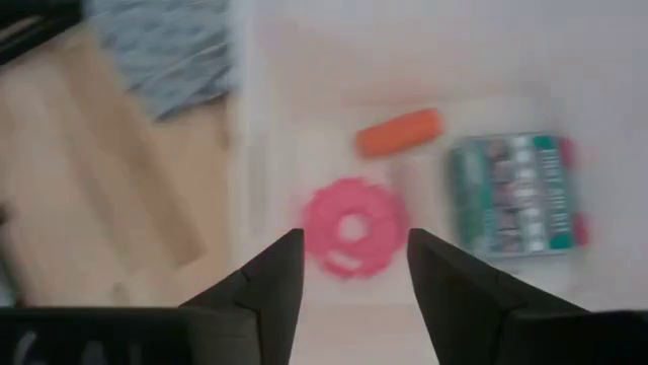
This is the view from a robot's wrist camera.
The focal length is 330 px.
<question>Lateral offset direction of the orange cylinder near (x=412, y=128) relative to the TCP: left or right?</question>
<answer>Right, no doubt.</answer>
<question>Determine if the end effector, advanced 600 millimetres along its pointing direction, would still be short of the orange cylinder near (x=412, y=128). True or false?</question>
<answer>false</answer>
